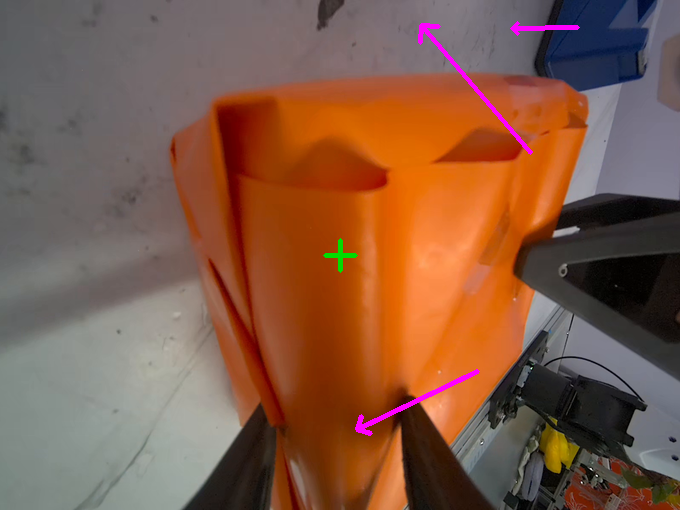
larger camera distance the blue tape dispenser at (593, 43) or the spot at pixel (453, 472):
blue tape dispenser at (593, 43)
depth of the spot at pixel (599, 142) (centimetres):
45.2
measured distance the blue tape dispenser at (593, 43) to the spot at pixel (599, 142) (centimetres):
31.3
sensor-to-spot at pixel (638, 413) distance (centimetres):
38.2
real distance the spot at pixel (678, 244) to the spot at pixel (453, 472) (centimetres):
12.3
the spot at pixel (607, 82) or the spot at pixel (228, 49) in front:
spot at pixel (228, 49)
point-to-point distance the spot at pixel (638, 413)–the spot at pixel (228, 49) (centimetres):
58.2
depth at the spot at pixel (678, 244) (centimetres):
10.9
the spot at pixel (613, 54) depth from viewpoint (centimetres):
21.6
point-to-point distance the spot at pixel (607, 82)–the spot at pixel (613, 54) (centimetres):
3.4
